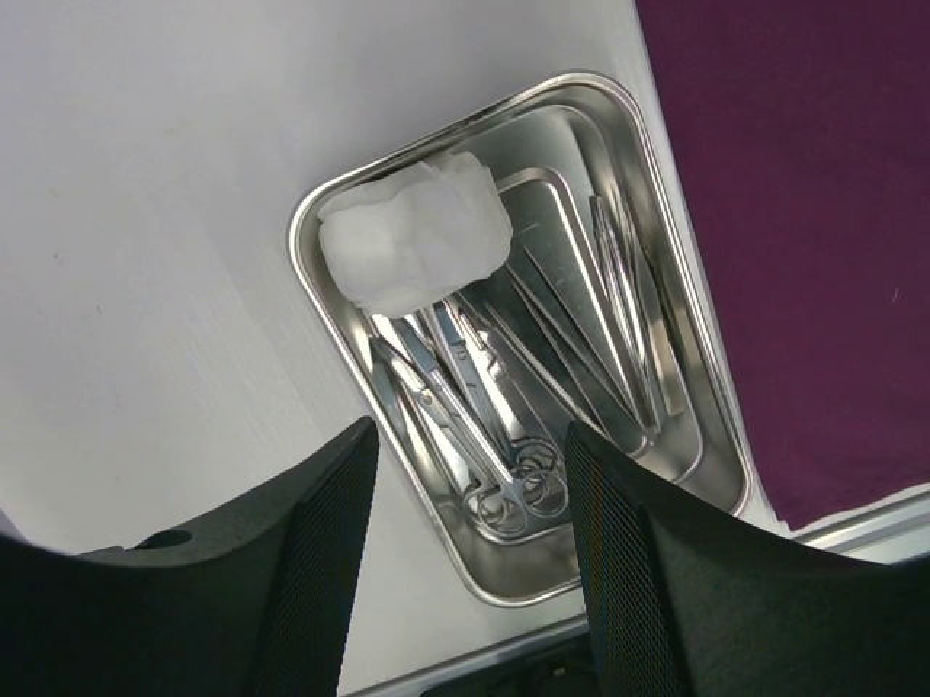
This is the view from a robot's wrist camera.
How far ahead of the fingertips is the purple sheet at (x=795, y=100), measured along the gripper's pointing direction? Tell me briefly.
About 18.4 centimetres, forward only.

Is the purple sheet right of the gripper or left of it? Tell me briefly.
Pretty sure it's right.

